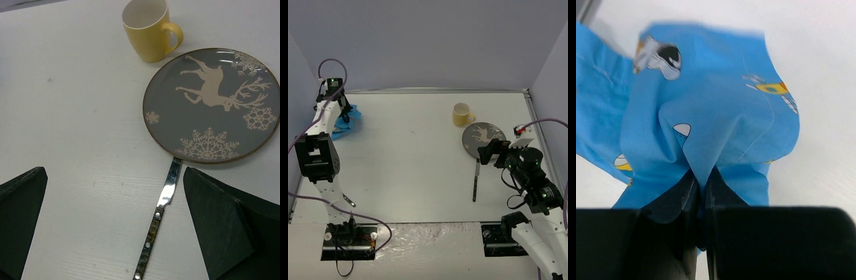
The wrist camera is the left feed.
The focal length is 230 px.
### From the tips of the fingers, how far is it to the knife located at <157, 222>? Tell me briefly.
Distance from the fingertips to the knife located at <157, 222>: 9.2in.

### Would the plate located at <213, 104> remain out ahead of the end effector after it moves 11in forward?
No.

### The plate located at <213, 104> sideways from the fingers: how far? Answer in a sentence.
With respect to the gripper tips, the lateral displacement of the plate located at <213, 104> is 6.4in right.

